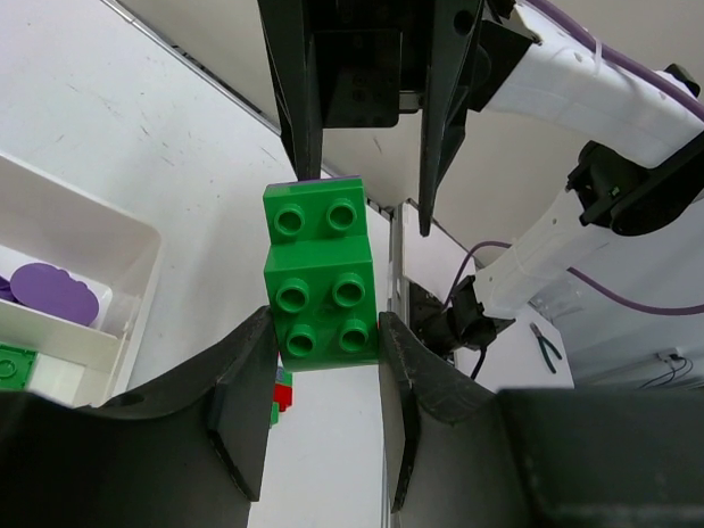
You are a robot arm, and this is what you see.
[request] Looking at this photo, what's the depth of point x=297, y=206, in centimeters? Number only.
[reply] 14.0
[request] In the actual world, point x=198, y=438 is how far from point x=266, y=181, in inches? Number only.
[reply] 23.2
